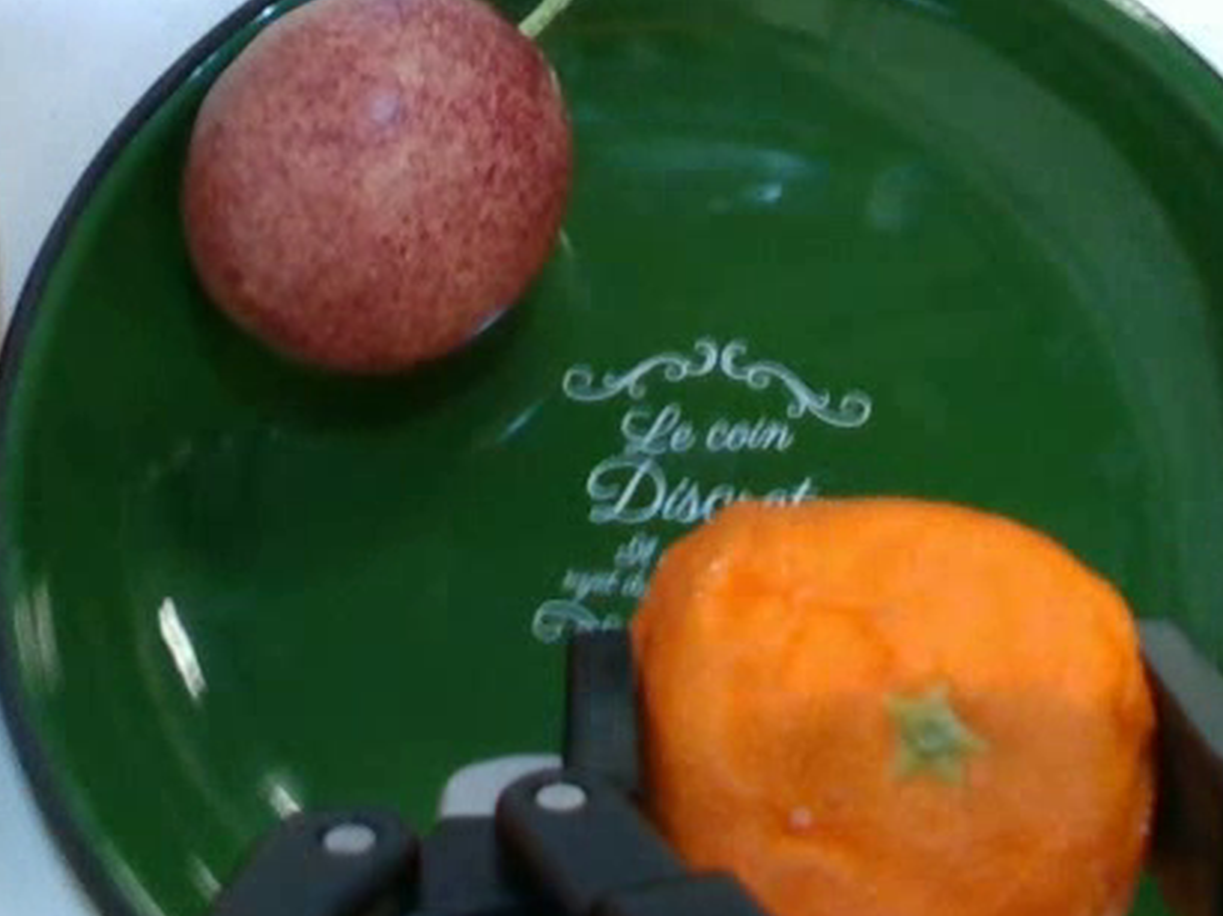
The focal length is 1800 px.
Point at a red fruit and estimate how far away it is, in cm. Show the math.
Position in the image: (380, 144)
Opposite edges: (236, 318), (521, 33)
Size in the image = √((521 - 236)² + (318 - 33)²) = 403 px
Physical size ≈ 6.5 cm
Distance from the camera = focal length · physical size / size in the image = 1800 · 6.5 / 403 = 29.0 cm
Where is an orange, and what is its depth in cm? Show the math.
Position in the image: (896, 702)
Opposite edges: (645, 748), (1149, 748)
Size in the image = 1149 - 645 = 504 px
Physical size ≈ 4.4 cm
Distance from the camera = focal length · physical size / size in the image = 1800 · 4.4 / 504 = 15.7 cm
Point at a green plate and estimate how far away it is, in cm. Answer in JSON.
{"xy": [932, 225], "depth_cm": 32.3}
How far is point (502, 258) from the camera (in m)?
0.29
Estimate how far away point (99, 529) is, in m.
0.30
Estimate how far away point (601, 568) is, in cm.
30.9
